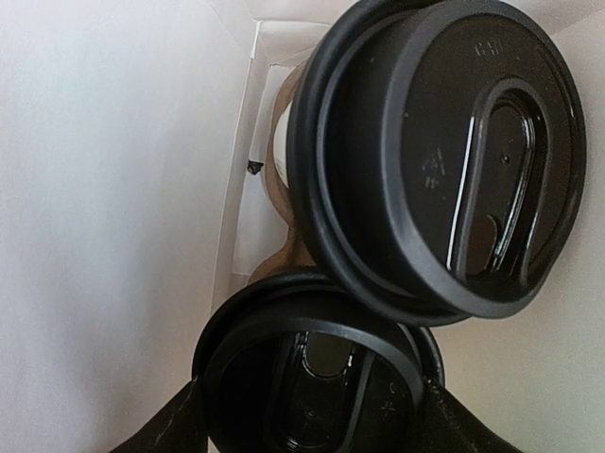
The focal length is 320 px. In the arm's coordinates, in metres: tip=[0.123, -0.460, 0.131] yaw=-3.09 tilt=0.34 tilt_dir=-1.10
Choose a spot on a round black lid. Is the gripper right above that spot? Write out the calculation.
Round black lid: pixel (444, 151)
Spot straight below the gripper: (313, 390)
Error right in the image ~ 0.037 m
Error up in the image ~ 0.075 m
Image right, in the arm's axes = (cos(yaw), sin(yaw)) = (cos(-3.09), sin(-3.09)) = (-0.999, -0.052)
Image up, in the arm's axes = (-sin(yaw), cos(yaw)) = (0.052, -0.999)
Move = error right * image right + error up * image up = 0.037 * (-0.999, -0.052) + 0.075 * (0.052, -0.999) = (-0.033, -0.077) m
New position = tip + move = (0.123, -0.460) + (-0.033, -0.077) = (0.090, -0.537) m
Distance to move = sqrt((-0.033)**2 + (-0.077)**2) = 0.084 m
Lined up (within 0.02 m)? 0.084 >= 0.02, so no
